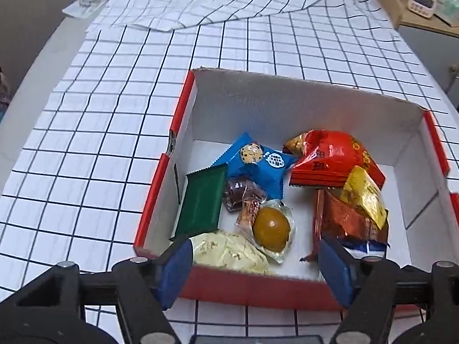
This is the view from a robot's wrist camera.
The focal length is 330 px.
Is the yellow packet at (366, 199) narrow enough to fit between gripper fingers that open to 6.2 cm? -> yes
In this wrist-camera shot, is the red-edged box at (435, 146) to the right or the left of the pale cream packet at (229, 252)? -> right
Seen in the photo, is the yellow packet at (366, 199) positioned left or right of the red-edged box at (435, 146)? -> left
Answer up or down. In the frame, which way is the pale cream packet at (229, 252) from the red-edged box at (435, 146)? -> down
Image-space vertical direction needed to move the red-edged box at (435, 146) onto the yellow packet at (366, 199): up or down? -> down
